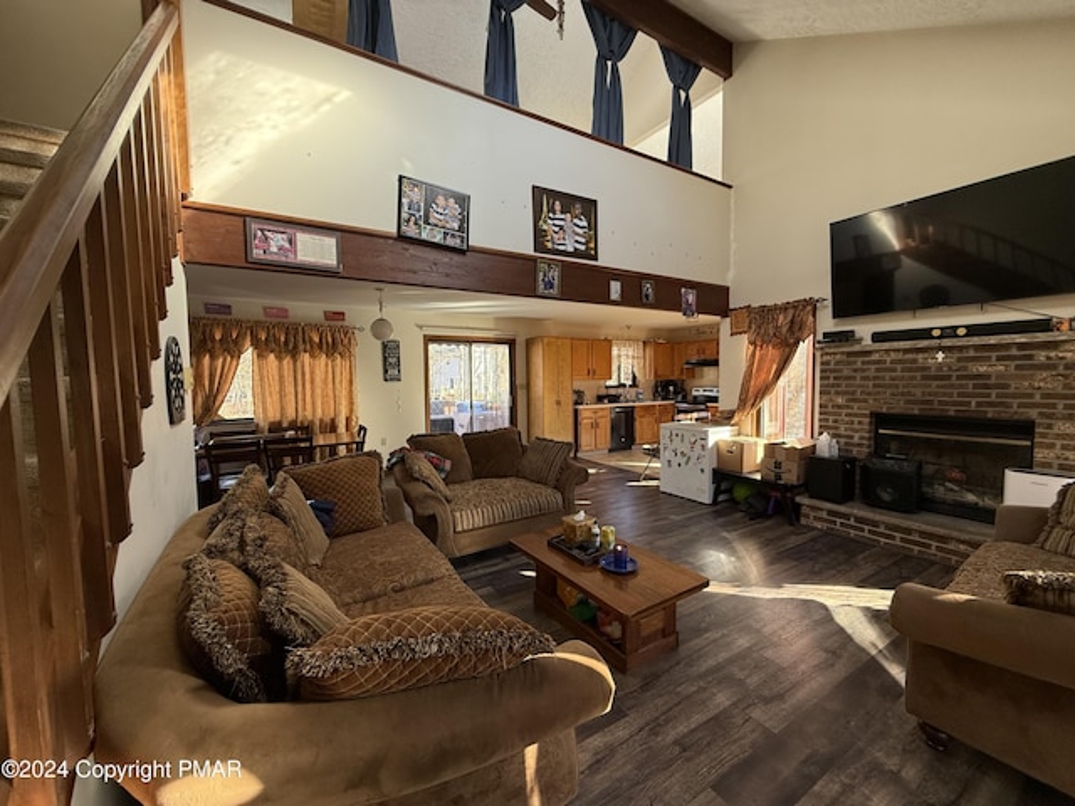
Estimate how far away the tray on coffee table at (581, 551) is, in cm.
248.4
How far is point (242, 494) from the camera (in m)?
2.04
